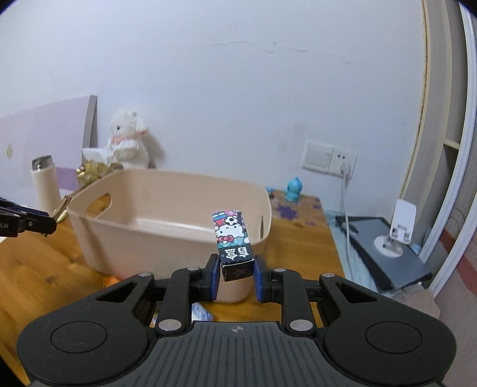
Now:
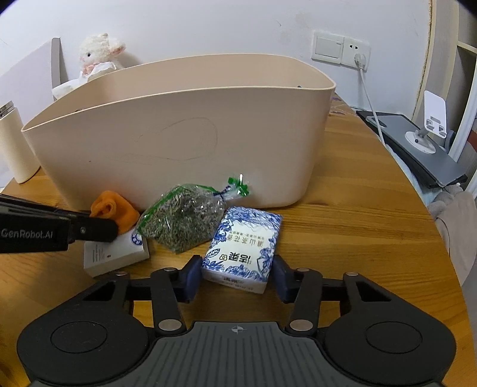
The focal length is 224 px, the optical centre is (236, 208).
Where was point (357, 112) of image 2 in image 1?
[335, 218]
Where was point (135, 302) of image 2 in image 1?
hidden
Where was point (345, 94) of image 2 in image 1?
[327, 201]
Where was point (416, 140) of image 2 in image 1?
[383, 245]
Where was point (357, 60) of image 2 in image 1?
[342, 169]
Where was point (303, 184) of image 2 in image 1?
[245, 292]
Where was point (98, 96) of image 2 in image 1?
[122, 188]
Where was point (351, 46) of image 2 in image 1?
[339, 156]
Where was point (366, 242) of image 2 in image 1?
hidden
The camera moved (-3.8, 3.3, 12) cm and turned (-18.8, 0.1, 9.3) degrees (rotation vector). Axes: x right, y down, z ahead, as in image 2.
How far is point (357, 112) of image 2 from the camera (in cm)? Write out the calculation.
Match in image 1: (335, 218)
Lens distortion: too large to triangulate
Depth by eye ≈ 53.2 cm
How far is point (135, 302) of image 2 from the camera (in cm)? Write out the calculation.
Match in image 1: hidden, so can't triangulate
Depth by eye ≈ 14.5 cm
